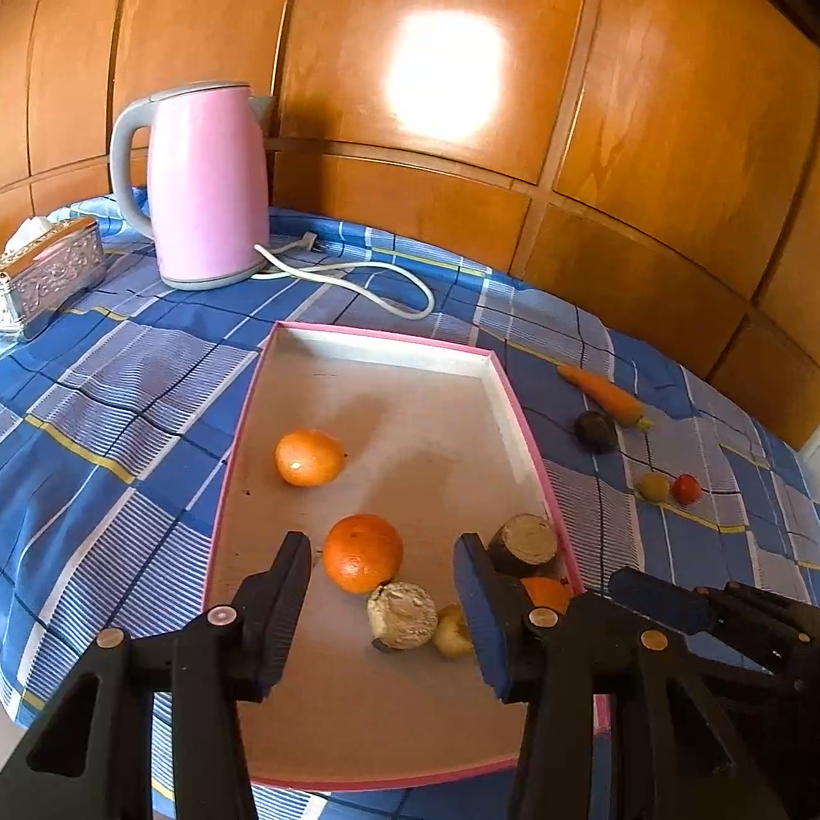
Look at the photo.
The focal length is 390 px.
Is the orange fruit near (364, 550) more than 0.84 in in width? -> yes
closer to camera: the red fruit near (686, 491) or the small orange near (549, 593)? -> the small orange
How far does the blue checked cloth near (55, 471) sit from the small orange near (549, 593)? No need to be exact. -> 12 in
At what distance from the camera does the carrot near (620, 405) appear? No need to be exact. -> 13 in
